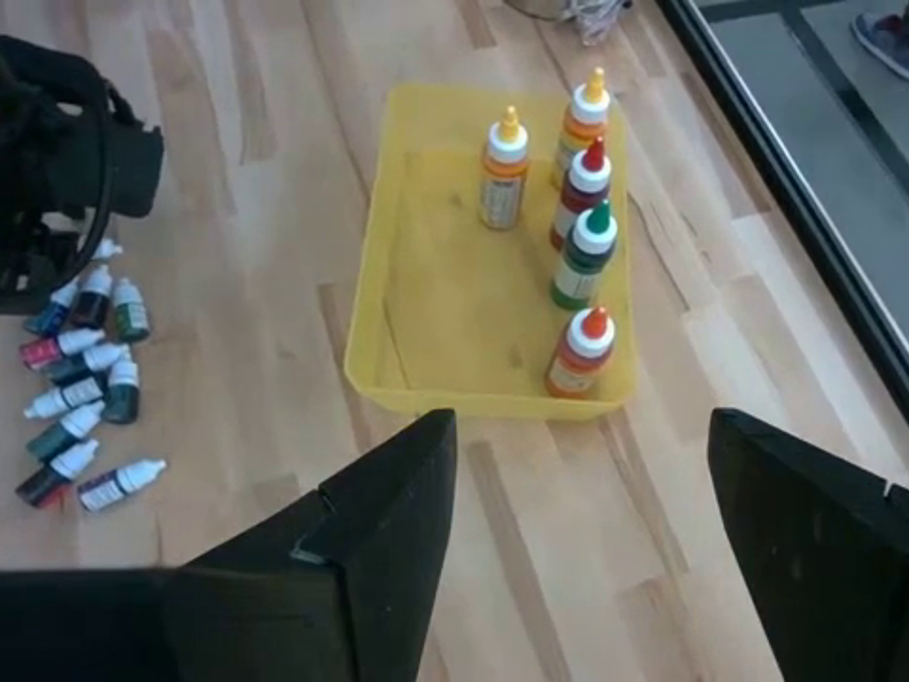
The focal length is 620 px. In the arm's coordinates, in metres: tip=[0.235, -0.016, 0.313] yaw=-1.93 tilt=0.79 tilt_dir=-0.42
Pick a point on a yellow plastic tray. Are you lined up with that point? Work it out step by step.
Yellow plastic tray: pixel (459, 321)
Spot straight below the gripper: (523, 570)
Gap right in the image ≈ -0.052 m
Gap up in the image ≈ 0.179 m
Image right, in the arm's axes = (cos(yaw), sin(yaw)) = (cos(-1.93), sin(-1.93)) = (-0.352, -0.936)
Image up, in the arm's axes = (-sin(yaw), cos(yaw)) = (0.936, -0.352)
Move = gap right * image right + gap up * image up = -0.052 * (-0.352, -0.936) + 0.179 * (0.936, -0.352) = (0.186, -0.014) m
Target = tip + move = (0.235, -0.016) + (0.186, -0.014) = (0.421, -0.030) m
Distance to move = sqrt(0.186^2 + (-0.014)^2) = 0.187 m
Lined up (within 0.02 m)? 0.187 >= 0.02, so no
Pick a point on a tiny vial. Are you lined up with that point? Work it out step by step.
Tiny vial: pixel (127, 480)
Spot straight below the gripper: (523, 570)
Gap right in the image ≈ -0.254 m
Gap up in the image ≈ 0.048 m
Image right, in the arm's axes = (cos(yaw), sin(yaw)) = (cos(-1.93), sin(-1.93)) = (-0.352, -0.936)
Image up, in the arm's axes = (-sin(yaw), cos(yaw)) = (0.936, -0.352)
Move = gap right * image right + gap up * image up = -0.254 * (-0.352, -0.936) + 0.048 * (0.936, -0.352) = (0.134, 0.221) m
Target = tip + move = (0.235, -0.016) + (0.134, 0.221) = (0.369, 0.205) m
Distance to move = sqrt(0.134^2 + 0.221^2) = 0.258 m
Lined up (within 0.02 m)? 0.258 >= 0.02, so no
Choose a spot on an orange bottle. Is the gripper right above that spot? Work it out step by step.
Orange bottle: pixel (506, 152)
Spot straight below the gripper: (523, 570)
Gap right in the image ≈ -0.019 m
Gap up in the image ≈ 0.265 m
Image right, in the arm's axes = (cos(yaw), sin(yaw)) = (cos(-1.93), sin(-1.93)) = (-0.352, -0.936)
Image up, in the arm's axes = (-sin(yaw), cos(yaw)) = (0.936, -0.352)
Move = gap right * image right + gap up * image up = -0.019 * (-0.352, -0.936) + 0.265 * (0.936, -0.352) = (0.255, -0.075) m
Target = tip + move = (0.235, -0.016) + (0.255, -0.075) = (0.490, -0.091) m
Distance to move = sqrt(0.255^2 + (-0.075)^2) = 0.266 m
Lined up (within 0.02 m)? 0.266 >= 0.02, so no
